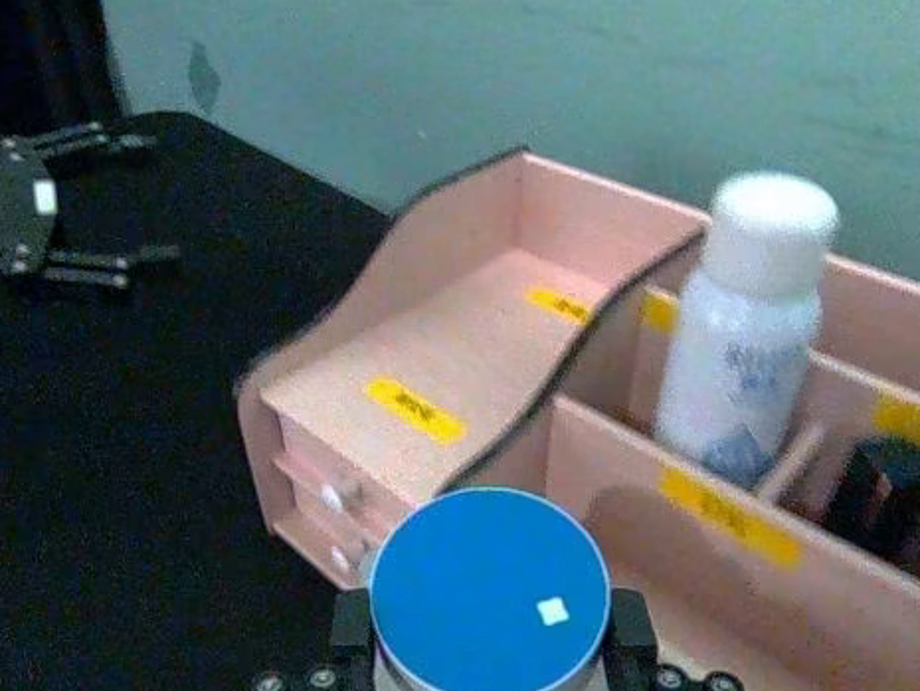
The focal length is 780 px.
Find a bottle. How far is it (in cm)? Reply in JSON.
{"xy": [746, 331], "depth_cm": 23.6}
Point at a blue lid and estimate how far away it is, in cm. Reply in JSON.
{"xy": [487, 581], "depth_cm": 14.8}
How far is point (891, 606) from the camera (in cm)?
22.7
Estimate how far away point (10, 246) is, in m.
0.345
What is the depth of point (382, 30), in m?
0.562
